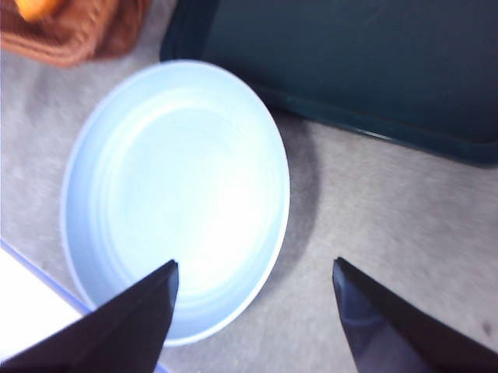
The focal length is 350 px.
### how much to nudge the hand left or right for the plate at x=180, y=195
2.3 in left.

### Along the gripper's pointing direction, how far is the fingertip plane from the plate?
5.8 in.

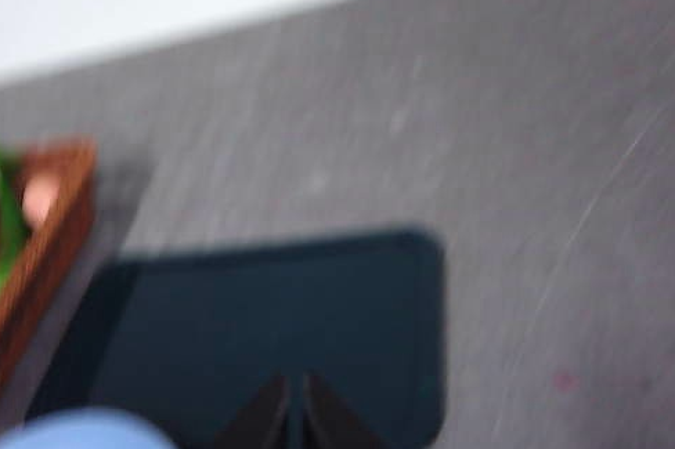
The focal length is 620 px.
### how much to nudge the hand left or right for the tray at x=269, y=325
0.6 in left.

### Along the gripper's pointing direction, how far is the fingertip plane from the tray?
9.8 in.

